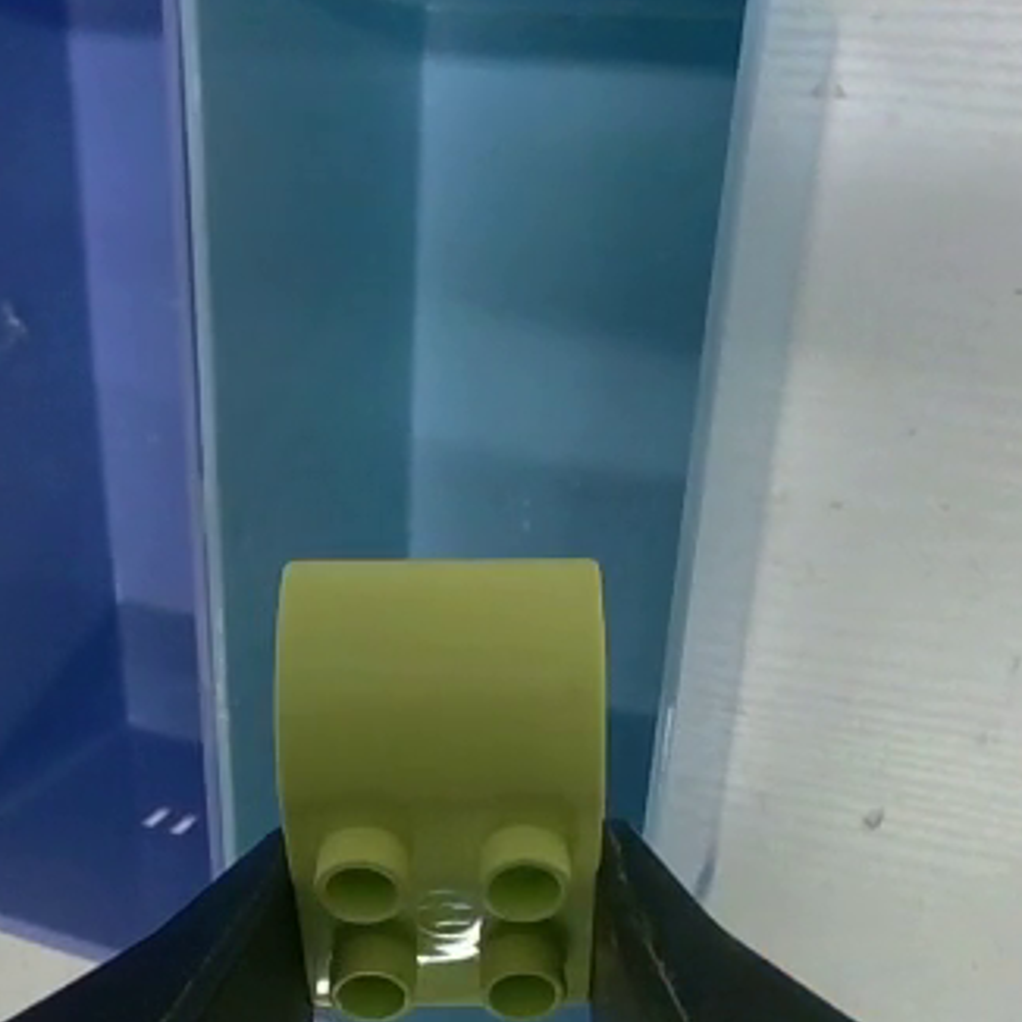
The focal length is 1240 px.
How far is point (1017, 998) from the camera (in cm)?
24.6
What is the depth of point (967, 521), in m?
0.215
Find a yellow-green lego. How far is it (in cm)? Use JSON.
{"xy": [440, 684], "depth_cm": 12.0}
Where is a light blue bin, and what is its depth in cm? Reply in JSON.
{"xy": [503, 167], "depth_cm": 21.5}
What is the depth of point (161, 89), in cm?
23.3
